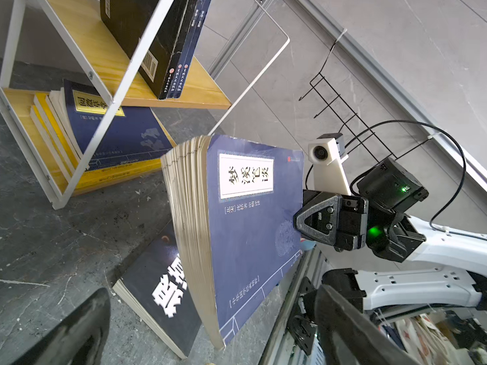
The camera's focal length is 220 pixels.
Prompt: Give the fingertip-relative position of the blue book at (233, 180), gripper frame. Answer in centimeters. Positive means right and down and forward.
Response: (+1.7, -0.4, +9.7)

Prompt: how far to the larger black book at (151, 287) from the fingertips
Answer in centimeters.
Response: 28.2

